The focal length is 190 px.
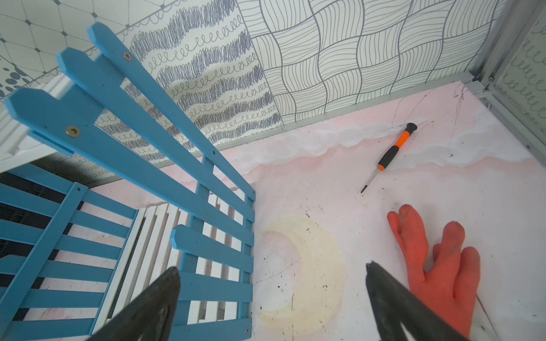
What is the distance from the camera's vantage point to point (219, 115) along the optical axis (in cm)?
43.3

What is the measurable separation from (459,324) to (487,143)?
241 millimetres

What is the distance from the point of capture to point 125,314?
0.07m

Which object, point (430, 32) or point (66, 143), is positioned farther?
point (430, 32)

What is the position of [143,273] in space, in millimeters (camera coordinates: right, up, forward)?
(-229, -179, 345)

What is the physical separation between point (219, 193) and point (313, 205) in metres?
0.16

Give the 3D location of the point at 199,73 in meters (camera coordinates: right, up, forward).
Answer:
(-0.132, 0.164, 0.358)

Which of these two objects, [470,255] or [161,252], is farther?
[161,252]

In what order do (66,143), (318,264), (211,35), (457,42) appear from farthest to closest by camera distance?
(457,42)
(211,35)
(318,264)
(66,143)

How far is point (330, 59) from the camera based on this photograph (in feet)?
1.14

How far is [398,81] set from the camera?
0.39m

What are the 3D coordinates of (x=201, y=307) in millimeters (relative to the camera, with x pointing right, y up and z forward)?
(-103, -196, 287)

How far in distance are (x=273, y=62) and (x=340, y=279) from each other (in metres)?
0.34

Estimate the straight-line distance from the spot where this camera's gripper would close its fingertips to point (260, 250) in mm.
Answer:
236

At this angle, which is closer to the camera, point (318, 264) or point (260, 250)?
point (318, 264)

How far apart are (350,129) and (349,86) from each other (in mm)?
85

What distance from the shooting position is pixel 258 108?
0.42m

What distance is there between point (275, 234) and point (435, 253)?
0.21m

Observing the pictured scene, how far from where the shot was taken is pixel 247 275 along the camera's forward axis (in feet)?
0.96

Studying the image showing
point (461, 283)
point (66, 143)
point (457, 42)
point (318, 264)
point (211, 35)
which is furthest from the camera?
point (457, 42)

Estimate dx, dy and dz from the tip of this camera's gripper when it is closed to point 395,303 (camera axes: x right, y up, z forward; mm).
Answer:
(47, 2, -22)

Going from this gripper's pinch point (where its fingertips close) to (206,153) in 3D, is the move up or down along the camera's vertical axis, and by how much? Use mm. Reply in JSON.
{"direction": "up", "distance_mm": 67}

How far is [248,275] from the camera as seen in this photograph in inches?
11.61

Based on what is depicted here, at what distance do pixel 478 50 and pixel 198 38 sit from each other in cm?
49.4

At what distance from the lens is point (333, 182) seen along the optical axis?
334mm

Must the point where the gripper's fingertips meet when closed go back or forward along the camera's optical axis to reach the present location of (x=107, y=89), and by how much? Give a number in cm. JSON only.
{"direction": "forward", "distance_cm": 4.7}

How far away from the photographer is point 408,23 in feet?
1.00
